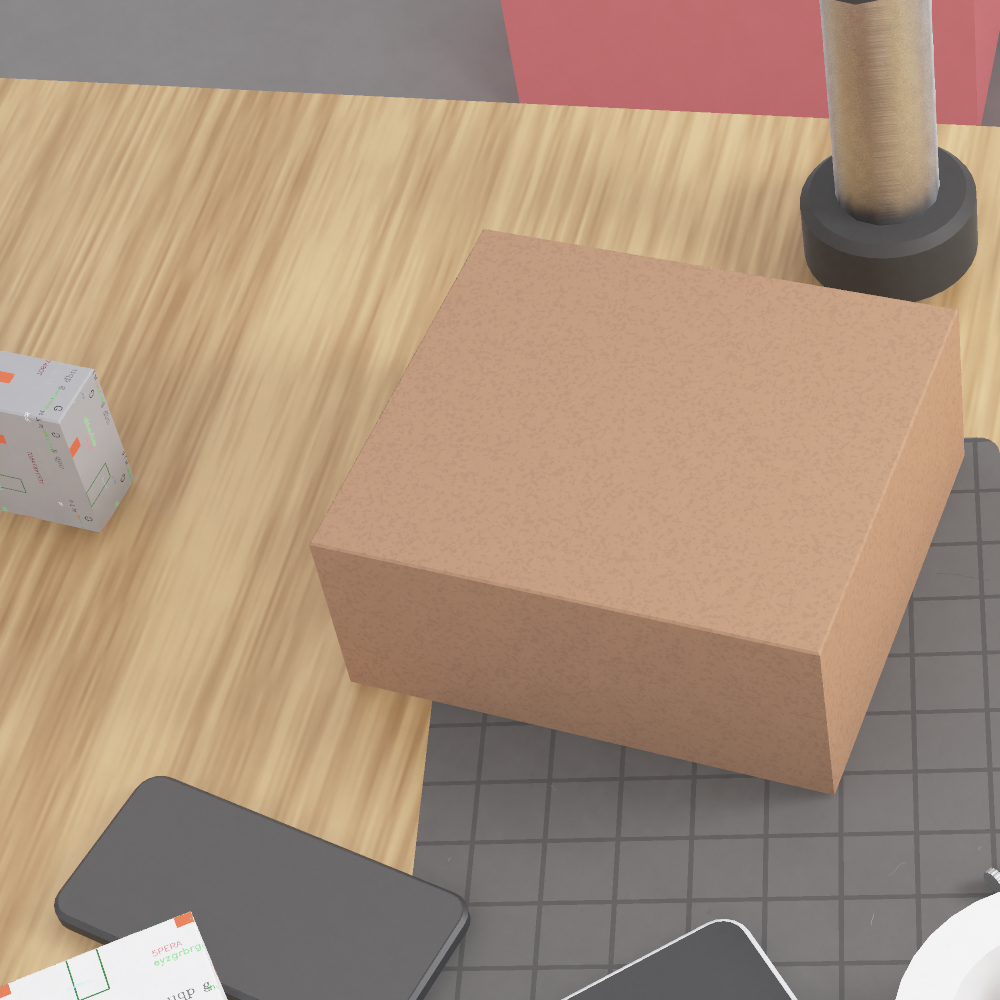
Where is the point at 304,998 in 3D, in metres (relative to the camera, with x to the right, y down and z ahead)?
(-0.068, 0.174, 0.990)

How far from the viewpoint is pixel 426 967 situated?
0.991 metres

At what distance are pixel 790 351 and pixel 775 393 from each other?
0.86 inches

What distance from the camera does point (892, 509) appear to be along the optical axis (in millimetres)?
1021

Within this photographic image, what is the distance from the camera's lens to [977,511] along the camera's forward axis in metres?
1.101

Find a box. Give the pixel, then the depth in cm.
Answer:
(649, 504), 101.8 cm

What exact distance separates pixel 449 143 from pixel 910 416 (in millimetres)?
340

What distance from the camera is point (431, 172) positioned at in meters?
1.279

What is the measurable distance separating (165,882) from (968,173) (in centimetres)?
44.4

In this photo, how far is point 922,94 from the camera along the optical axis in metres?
1.120

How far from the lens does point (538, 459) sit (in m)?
1.040

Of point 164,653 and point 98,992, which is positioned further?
point 164,653

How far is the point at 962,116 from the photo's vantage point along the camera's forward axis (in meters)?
2.349

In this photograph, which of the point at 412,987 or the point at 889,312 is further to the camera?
the point at 889,312

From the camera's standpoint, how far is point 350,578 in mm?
1036

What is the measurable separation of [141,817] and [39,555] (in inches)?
6.02

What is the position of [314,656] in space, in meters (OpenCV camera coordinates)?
(-0.072, 0.061, 1.103)

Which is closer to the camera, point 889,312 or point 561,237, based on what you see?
point 889,312
